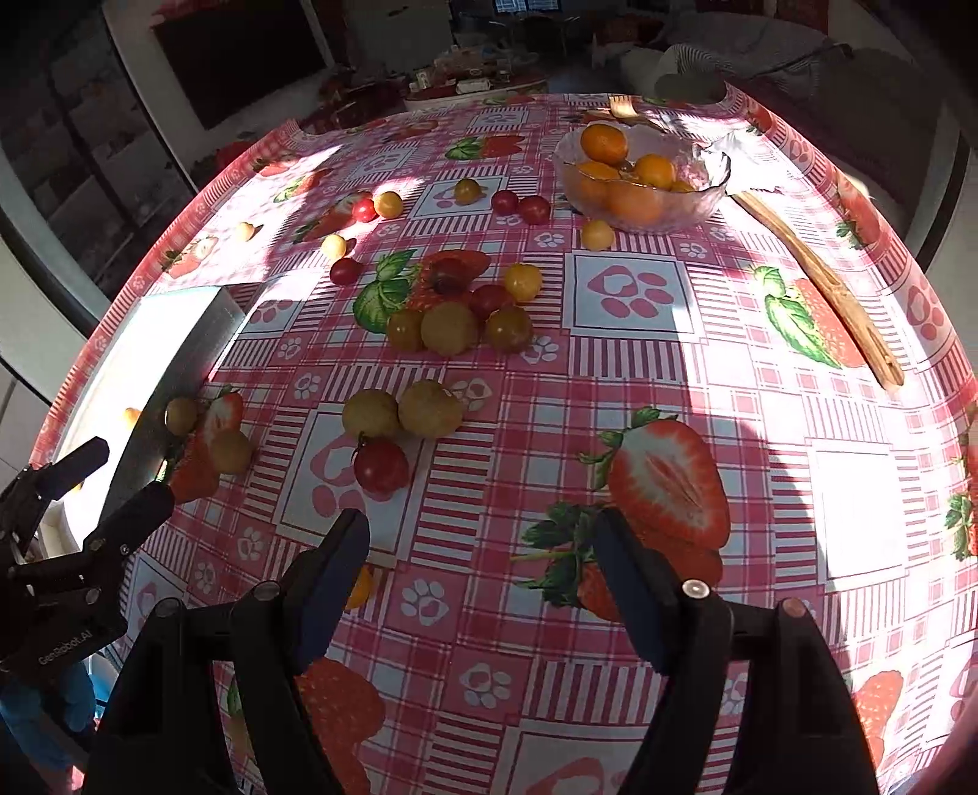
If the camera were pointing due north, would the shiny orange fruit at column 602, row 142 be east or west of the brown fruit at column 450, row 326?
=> East
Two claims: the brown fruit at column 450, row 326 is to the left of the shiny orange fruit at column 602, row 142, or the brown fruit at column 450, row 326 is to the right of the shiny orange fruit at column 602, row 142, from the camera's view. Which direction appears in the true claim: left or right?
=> Left
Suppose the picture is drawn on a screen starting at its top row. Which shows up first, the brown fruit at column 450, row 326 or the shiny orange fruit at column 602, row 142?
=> The shiny orange fruit
